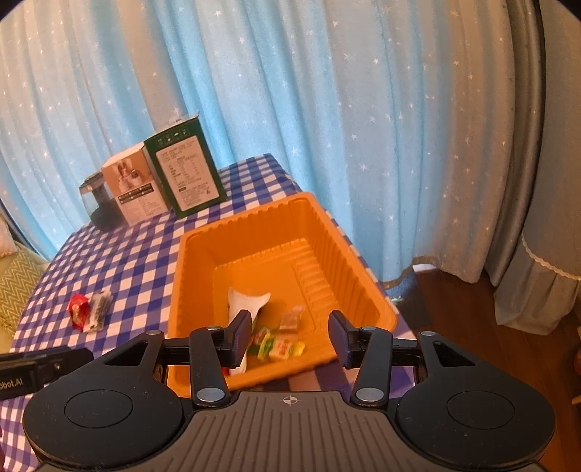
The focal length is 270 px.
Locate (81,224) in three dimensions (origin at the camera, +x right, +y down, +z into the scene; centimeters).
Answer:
(-99.3, -12.7, 101.5)

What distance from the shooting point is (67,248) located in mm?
682

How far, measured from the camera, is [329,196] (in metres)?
0.960

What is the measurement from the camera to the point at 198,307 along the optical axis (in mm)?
327

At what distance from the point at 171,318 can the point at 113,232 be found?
1.794ft

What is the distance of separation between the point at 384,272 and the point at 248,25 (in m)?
1.080

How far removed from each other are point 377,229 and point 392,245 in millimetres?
106

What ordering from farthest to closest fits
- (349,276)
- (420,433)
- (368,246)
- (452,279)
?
(452,279), (368,246), (349,276), (420,433)

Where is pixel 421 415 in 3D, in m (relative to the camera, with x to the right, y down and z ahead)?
(0.029, 0.036, 0.047)

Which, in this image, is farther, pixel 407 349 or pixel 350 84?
pixel 350 84

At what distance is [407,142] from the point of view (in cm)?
80.5

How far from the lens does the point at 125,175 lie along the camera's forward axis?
0.574 meters

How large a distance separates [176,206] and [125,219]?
25.1cm

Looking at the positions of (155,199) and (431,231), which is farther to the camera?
(431,231)

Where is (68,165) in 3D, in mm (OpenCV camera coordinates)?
(-946, -368, 829)

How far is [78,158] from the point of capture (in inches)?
32.16

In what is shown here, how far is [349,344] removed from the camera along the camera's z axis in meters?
0.093

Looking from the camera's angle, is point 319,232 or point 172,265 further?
point 172,265

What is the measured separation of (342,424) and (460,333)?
4.002ft

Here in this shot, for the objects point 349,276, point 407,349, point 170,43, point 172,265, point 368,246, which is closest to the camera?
point 407,349

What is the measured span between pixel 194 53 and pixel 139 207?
519mm

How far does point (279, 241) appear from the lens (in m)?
0.429

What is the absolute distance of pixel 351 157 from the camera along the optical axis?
2.807 ft
